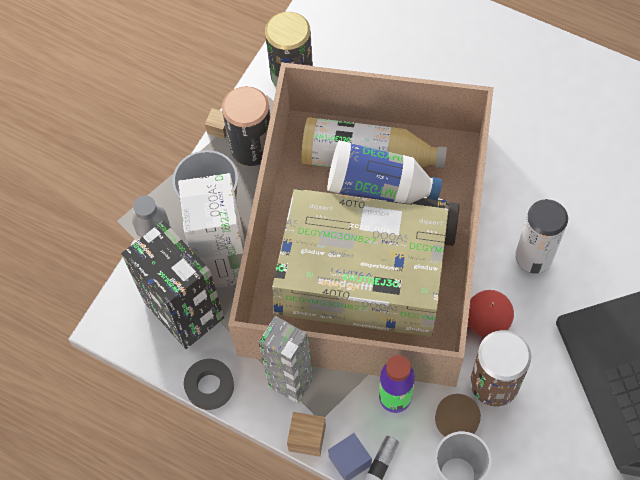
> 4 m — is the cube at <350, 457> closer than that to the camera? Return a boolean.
true
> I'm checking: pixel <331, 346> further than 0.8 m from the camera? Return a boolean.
true
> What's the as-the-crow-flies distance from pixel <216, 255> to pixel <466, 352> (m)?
Roughly 0.36 m.
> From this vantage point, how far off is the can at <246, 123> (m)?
1.56 m.
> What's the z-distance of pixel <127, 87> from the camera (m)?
Estimated at 2.46 m.
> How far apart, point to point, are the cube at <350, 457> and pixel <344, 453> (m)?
Roughly 0.01 m.
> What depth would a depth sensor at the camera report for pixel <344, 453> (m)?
That's 1.45 m.
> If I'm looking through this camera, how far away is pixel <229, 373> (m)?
Looks like 1.52 m.
